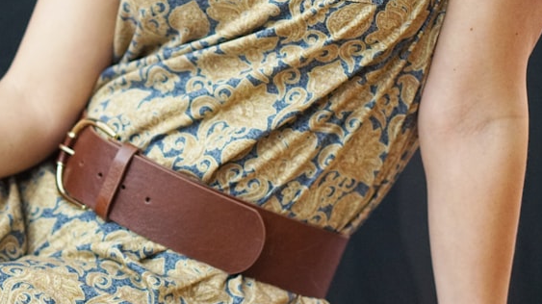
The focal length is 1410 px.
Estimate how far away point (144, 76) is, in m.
1.16
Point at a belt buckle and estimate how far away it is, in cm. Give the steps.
Location: (70, 152)
Opposite edges: (58, 193), (92, 118)
Size in the image = √((92 - 58)² + (193 - 118)²) = 82 px
Actual size ≈ 6.9 cm
Distance from the camera = focal length × actual size / size in the image = 1410 × 6.9 / 82 = 118.6 cm
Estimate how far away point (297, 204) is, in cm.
111.3
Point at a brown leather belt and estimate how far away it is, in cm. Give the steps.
Location: (193, 215)
Opposite edges: (58, 157), (332, 275)
Size in the image = √((332 - 58)² + (275 - 157)²) = 298 px
Actual size ≈ 23.6 cm
Distance from the camera = focal length × actual size / size in the image = 1410 × 23.6 / 298 = 111.7 cm
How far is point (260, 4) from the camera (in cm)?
109.0
